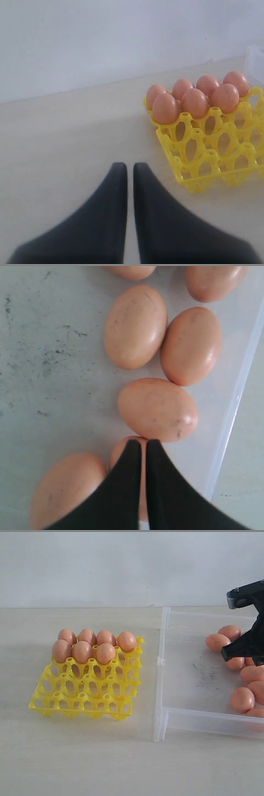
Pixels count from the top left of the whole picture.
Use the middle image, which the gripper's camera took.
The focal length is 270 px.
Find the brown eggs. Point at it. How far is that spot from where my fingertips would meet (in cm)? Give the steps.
Where the fingertips would meet: at (146, 458), depth ≈ 12.0 cm
Brown eggs: at (158, 410), depth ≈ 17.5 cm
Forward = object depth - fingertip depth = 17.5 - 12.0 = 5.5 cm
Right of the fingertips ≈ 0.7 cm
Down from the fingertips ≈ -1.6 cm
Straight-line distance = √(forward² + right² + down²) = √(5.5² + 0.7² + (-1.6)²) = 5.8 cm
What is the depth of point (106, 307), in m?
0.208
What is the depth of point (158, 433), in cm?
17.9
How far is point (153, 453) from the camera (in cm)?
10.1
